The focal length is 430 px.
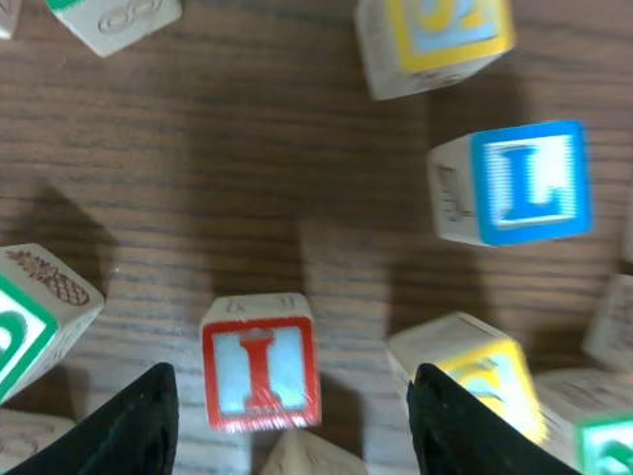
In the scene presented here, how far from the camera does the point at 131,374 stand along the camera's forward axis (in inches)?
5.36

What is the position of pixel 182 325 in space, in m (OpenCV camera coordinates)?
(-0.044, 0.029, 0.137)

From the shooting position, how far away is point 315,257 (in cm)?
14.1

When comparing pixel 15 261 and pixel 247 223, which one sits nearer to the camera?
pixel 15 261

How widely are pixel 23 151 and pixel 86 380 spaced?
0.076 m

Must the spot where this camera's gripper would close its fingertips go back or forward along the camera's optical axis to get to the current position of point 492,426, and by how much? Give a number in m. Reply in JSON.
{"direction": "back", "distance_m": 0.030}

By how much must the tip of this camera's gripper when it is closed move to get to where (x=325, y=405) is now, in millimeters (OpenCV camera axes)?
(9, 23, 49)

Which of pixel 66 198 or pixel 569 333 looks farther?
pixel 569 333

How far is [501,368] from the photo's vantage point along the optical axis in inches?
4.58

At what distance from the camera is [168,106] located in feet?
0.435

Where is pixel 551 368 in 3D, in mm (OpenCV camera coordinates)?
(81, 45, 151)

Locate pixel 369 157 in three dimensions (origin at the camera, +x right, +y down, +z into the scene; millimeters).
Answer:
(17, -26, 140)

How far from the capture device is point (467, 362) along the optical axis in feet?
0.379

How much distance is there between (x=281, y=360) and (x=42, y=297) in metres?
0.064

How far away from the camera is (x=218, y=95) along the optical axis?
0.134 meters

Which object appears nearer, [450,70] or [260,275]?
[450,70]

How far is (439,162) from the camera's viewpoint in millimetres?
133

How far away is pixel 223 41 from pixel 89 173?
0.196 ft

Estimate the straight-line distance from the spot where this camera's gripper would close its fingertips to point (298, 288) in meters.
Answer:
0.049

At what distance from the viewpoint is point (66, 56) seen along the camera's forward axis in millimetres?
128

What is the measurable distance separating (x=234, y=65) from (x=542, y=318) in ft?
0.436

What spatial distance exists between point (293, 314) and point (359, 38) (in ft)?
0.295

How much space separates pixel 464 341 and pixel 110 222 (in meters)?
0.113

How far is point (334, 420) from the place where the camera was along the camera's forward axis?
14.4 centimetres

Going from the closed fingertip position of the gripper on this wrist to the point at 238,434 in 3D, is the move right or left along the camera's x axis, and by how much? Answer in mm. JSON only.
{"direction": "left", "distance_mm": 20}
